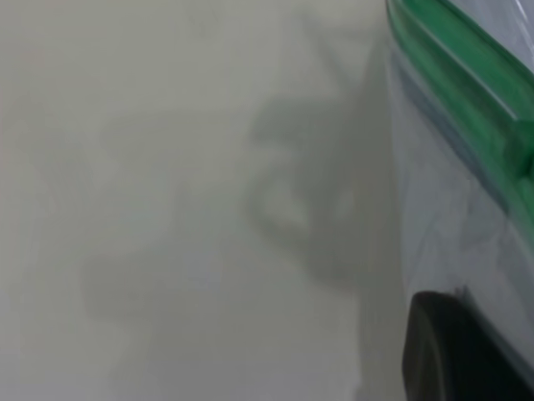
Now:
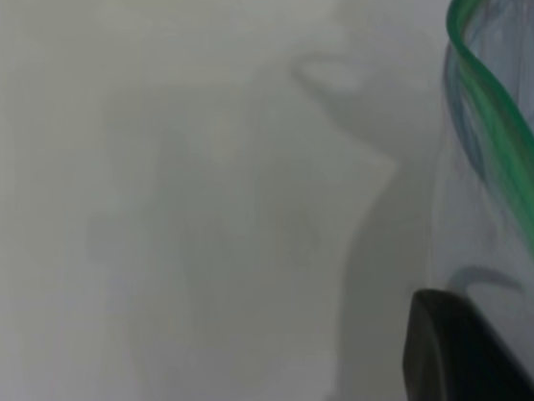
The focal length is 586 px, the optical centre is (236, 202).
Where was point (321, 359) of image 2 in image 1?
[301, 378]
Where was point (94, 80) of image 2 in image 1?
[12, 72]
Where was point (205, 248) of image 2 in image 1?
[151, 255]
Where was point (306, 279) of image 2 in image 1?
[276, 280]
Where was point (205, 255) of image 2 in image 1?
[151, 263]
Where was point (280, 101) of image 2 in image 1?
[231, 73]
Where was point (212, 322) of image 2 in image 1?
[165, 345]
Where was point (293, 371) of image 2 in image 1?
[268, 397]
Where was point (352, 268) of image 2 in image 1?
[331, 261]
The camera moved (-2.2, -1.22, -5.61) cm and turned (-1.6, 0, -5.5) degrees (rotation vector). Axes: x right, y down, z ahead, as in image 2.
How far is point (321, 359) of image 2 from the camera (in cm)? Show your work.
Same point in image 1: (301, 378)
Lens distortion: small
Without the rotation = (301, 378) rotated by (1.6, 0, 5.5) degrees = (284, 366)
Parallax in x = 284 - 321 = -37 px
Pixels from centre = 284 - 236 = 48 px
Depth = (focal length * move right - pixels from centre * move ahead) / parallax = (586 * (-2.2) - 48 * (-5.61)) / (-37) = (-1289.2 - (-269.28)) / (-37) = -1019.92 / (-37) = 27.6 cm
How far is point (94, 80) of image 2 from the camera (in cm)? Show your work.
Same point in image 1: (12, 72)
Lens distortion: small
Without the rotation = (12, 72) rotated by (1.6, 0, 5.5) degrees = (25, 34)
Parallax in x = 25 - 94 = -69 px
Pixels from centre = 25 - 236 = -211 px
Depth = (focal length * move right - pixels from centre * move ahead) / parallax = (586 * (-2.2) - (-211) * (-5.61)) / (-69) = (-1289.2 - 1183.71) / (-69) = -2472.91 / (-69) = 35.8 cm
